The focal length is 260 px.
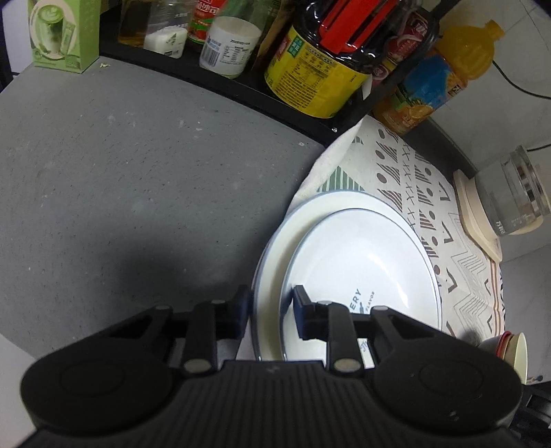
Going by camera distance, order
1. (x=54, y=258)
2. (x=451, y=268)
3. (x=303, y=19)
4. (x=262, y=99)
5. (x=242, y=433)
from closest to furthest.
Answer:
1. (x=242, y=433)
2. (x=54, y=258)
3. (x=303, y=19)
4. (x=262, y=99)
5. (x=451, y=268)

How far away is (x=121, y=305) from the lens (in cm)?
15.1

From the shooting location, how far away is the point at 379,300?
0.203m

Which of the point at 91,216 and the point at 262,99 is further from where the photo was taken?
the point at 262,99

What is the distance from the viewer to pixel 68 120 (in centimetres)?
17.1

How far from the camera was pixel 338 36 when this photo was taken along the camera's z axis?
0.174 m

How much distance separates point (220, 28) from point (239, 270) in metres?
0.240

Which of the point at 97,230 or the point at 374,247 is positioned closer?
the point at 97,230

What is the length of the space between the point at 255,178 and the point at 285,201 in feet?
0.115

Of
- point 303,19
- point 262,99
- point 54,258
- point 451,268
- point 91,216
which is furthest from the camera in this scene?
point 451,268

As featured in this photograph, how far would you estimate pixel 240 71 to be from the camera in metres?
0.255

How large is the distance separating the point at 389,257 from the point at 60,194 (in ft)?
0.945

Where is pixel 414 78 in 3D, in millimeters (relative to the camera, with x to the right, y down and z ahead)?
(218, -230, 296)

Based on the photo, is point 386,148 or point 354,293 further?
point 386,148

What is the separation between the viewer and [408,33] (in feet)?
0.795

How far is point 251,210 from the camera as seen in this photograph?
222mm

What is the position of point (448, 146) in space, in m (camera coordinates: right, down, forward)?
(0.385, -0.180, 0.438)

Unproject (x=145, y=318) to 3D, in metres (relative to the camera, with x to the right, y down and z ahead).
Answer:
(-0.048, 0.034, 0.084)

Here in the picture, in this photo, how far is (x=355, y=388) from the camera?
50 mm

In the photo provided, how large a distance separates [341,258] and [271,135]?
0.151 m

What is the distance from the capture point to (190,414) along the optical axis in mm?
43

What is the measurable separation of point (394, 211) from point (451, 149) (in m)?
0.395

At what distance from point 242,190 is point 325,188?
9.0cm
